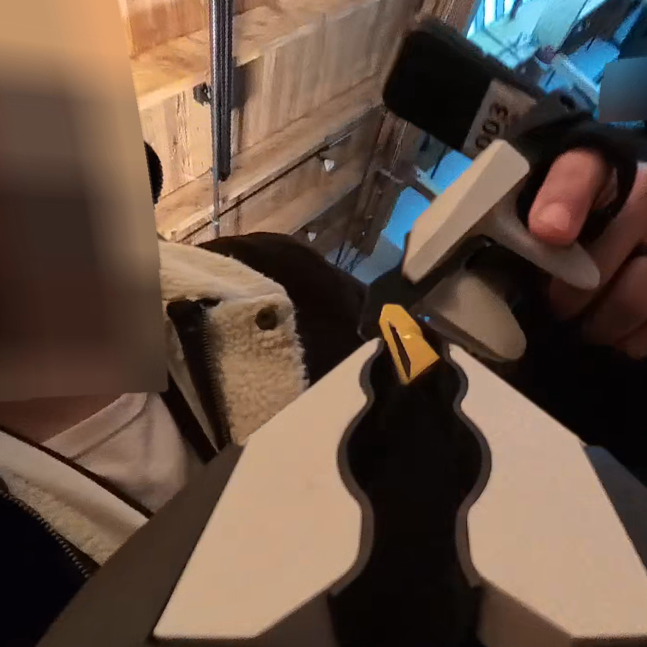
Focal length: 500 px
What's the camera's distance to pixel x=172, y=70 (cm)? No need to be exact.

368 cm.

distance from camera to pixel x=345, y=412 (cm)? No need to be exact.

Pixel x=345, y=412 sits about 10 cm away.

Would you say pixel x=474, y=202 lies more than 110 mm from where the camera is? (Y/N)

Y

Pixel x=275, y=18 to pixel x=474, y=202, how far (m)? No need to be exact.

Best guess: 4.53 m.

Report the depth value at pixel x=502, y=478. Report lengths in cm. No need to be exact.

The depth is 8 cm.

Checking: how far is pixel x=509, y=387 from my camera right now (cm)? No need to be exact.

I'd estimate 10 cm.

